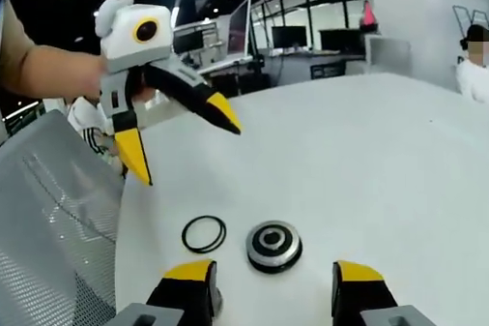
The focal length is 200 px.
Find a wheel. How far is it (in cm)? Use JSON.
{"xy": [274, 245], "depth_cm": 14.4}
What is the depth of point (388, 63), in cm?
136.9
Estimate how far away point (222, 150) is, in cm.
32.5
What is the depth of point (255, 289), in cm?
13.3
